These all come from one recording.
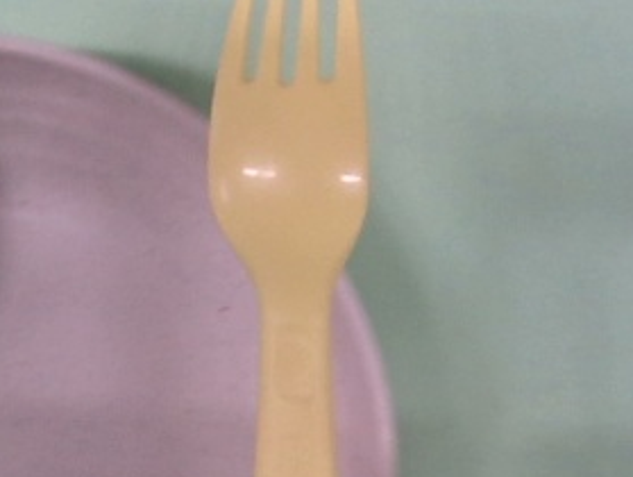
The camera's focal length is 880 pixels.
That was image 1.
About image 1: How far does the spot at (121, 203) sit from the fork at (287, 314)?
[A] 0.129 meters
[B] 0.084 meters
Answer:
B
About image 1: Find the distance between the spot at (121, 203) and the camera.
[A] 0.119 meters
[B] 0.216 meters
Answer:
B
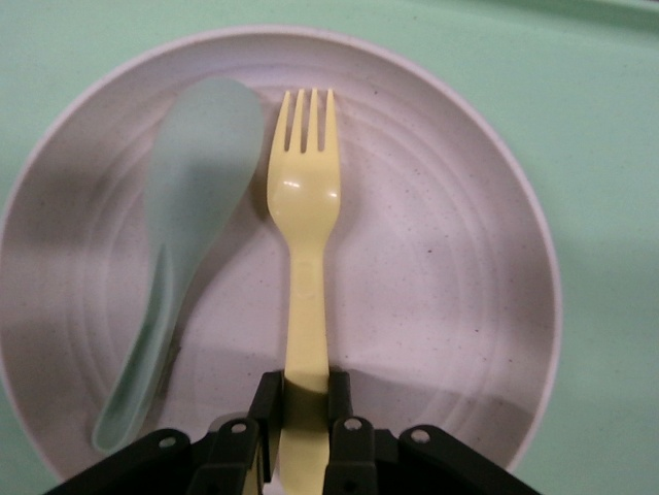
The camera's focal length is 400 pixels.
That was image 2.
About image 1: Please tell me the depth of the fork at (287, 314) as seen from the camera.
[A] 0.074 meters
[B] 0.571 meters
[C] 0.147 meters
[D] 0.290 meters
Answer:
C
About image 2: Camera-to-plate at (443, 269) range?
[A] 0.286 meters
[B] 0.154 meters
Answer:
B
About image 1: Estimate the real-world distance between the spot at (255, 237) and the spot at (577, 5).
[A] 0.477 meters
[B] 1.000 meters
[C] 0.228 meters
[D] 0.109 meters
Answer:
D
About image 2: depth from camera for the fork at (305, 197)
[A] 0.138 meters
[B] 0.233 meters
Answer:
A
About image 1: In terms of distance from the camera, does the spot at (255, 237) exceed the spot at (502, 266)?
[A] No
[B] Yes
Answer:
A
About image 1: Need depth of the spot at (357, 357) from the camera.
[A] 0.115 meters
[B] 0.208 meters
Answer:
B
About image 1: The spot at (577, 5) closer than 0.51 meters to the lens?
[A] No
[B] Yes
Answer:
B
